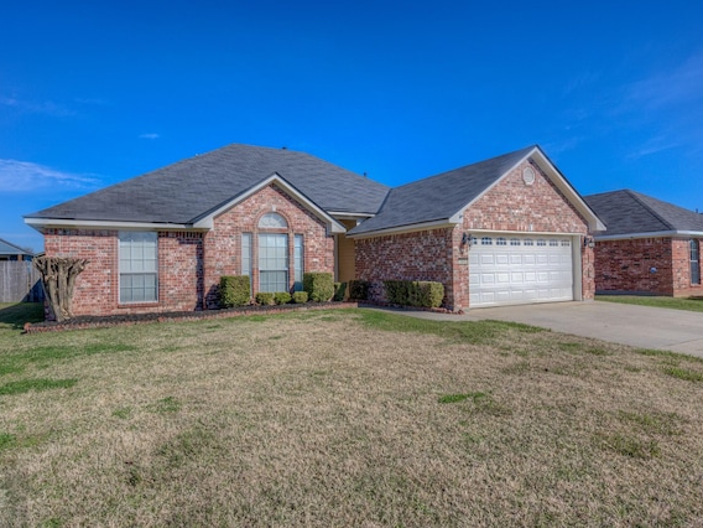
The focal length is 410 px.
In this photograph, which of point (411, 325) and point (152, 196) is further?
point (152, 196)

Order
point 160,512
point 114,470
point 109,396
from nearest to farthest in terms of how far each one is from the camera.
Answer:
point 160,512 < point 114,470 < point 109,396

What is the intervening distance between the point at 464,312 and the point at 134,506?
1099 centimetres

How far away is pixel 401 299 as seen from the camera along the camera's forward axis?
1418cm

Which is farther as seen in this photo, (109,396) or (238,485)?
(109,396)

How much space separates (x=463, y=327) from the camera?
9.74 m

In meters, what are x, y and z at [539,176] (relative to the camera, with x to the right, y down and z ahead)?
(6.85, -3.18, 14.79)

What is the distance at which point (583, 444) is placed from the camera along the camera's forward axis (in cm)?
368

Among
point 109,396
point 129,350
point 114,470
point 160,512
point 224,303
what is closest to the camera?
point 160,512

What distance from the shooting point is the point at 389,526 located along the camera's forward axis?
2.61 m

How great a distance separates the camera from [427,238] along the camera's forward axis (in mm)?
13914

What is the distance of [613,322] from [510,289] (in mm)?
4269

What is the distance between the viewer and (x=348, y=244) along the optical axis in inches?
741

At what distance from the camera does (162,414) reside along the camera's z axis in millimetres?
4560

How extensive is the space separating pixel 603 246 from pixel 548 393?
57.9ft

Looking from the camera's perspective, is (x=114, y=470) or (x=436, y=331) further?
(x=436, y=331)

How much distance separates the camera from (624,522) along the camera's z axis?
8.60 feet

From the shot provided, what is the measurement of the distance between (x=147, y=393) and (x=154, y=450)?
178cm

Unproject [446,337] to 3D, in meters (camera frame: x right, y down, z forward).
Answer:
(2.01, 1.57, 8.60)

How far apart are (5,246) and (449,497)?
40.1 meters

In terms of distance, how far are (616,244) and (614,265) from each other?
3.31 feet

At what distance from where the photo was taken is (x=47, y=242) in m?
12.1

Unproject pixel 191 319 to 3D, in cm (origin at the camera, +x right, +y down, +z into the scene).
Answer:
(-457, 158, 1161)
